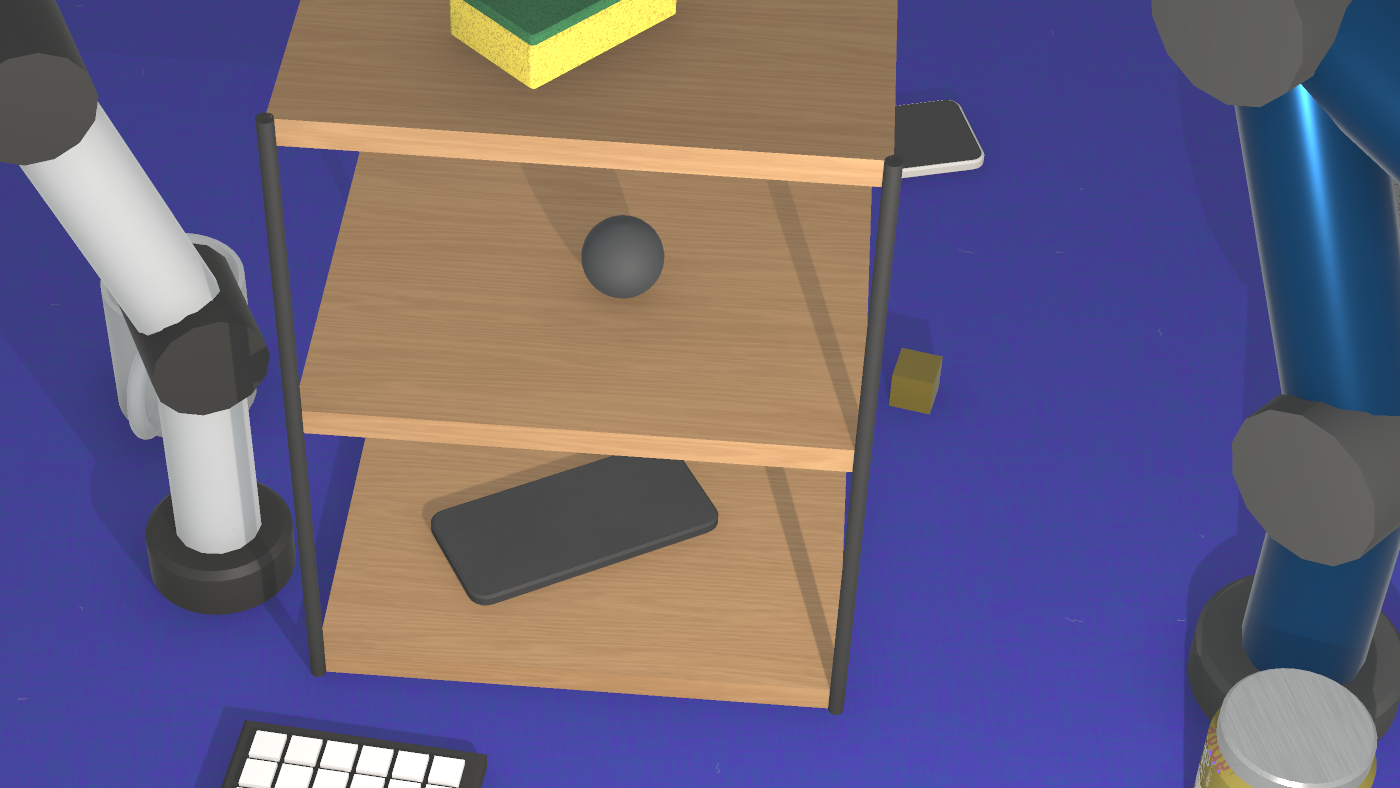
### Out of the ball located at 622,256 and the block located at 915,381, which one is the farther away?
The block, it's more distant.

### Which of these two is further from the camera: the spot at 291,342, the phone located at 570,524?
The phone located at 570,524, I'd say.

### depth from camera for the spot at 1240,633
145 centimetres.

### I need to know: is the spot at 1318,671 nearer the camera than the spot at 521,148 is?
no

### Judging from the image, how far is the spot at 531,44 from the ball located at 622,256?
Just about 19 centimetres.

### Can you tell how far the spot at 14,690 is from the camera?
Close to 144 centimetres.

### How far does the spot at 531,44 lie from the point of view of this shot?
The camera is 120 centimetres from the spot at 531,44.

